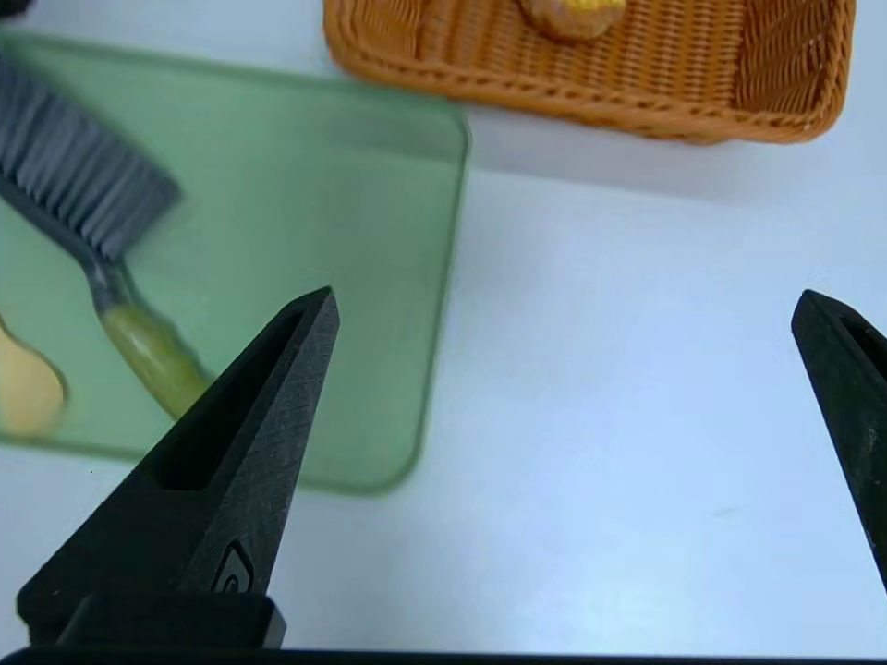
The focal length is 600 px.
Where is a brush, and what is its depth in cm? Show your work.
Location: (56, 164)
Opposite edges: (54, 242), (150, 162)
Size in pixels = √((150 − 54)² + (242 − 162)²) = 125 px
Physical size ≈ 7.2 cm
Depth = focal length × physical size ÷ size in pixels = 600 × 7.2 ÷ 125 = 34.6 cm
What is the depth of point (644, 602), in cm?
37.4
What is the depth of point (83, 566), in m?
0.061
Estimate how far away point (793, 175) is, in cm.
41.7
